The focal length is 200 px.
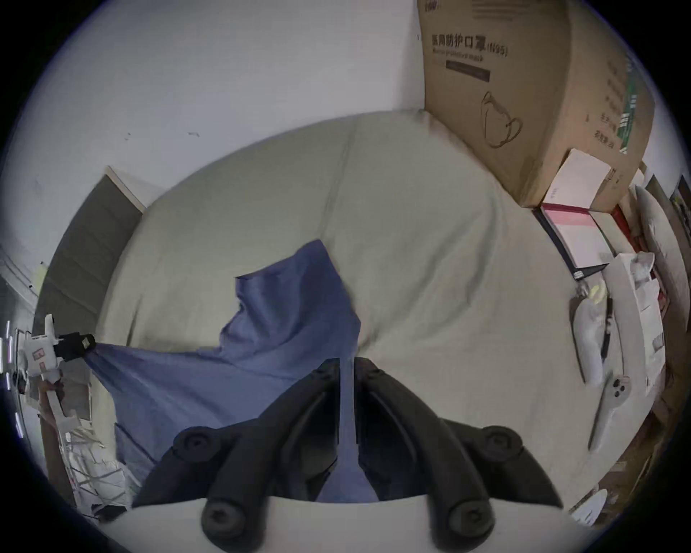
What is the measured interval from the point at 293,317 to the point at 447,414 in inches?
8.88

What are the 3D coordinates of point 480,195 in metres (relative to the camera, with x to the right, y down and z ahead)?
(0.256, -0.154, 0.315)

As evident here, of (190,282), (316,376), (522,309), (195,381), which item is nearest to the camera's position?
(316,376)

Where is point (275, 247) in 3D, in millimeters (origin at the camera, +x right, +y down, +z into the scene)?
(-119, -51, 334)

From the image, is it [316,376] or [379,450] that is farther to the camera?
[316,376]

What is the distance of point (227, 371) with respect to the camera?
0.244 metres

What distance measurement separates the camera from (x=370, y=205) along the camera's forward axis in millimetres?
339

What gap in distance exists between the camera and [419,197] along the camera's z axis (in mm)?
332

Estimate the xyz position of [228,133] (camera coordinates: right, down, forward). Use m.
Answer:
(-0.469, -0.576, 0.598)

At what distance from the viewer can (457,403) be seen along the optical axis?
0.180 metres

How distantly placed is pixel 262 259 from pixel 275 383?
0.199 meters

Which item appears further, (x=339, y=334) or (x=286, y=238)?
(x=286, y=238)

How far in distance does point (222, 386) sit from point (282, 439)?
27.1 cm

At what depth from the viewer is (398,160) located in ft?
1.310

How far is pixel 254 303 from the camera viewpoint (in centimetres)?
28.3

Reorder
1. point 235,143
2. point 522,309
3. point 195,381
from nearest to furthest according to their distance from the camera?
point 522,309
point 195,381
point 235,143

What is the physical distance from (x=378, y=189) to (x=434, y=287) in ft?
0.702

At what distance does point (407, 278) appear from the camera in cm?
26.3

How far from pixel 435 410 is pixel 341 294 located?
0.185m

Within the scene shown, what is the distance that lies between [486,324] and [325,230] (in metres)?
0.277

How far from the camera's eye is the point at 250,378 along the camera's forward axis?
9.22 inches

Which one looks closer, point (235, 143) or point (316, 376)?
point (316, 376)

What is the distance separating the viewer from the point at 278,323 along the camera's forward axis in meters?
0.260
